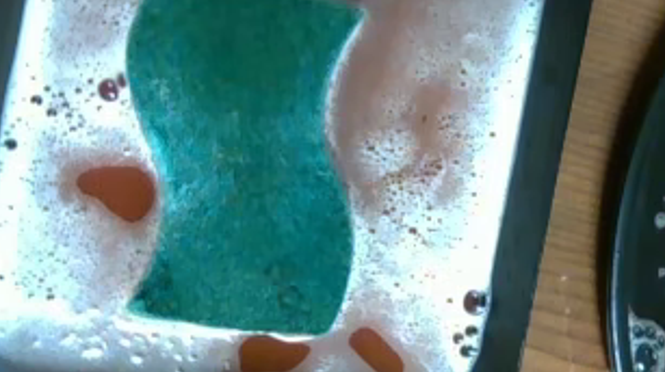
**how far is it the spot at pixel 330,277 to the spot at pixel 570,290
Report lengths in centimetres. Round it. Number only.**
11

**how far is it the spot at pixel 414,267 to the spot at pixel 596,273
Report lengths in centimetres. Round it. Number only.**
8

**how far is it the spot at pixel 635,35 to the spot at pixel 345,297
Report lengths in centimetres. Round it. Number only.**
16

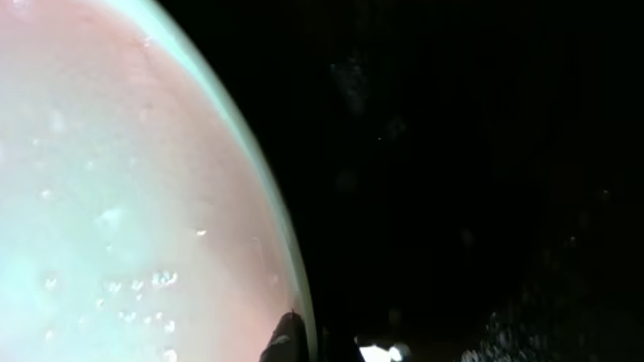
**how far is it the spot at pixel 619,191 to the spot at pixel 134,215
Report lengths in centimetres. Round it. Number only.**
10

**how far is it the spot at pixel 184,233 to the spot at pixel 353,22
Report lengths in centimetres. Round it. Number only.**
6

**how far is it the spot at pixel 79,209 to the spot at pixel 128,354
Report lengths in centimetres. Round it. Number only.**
4

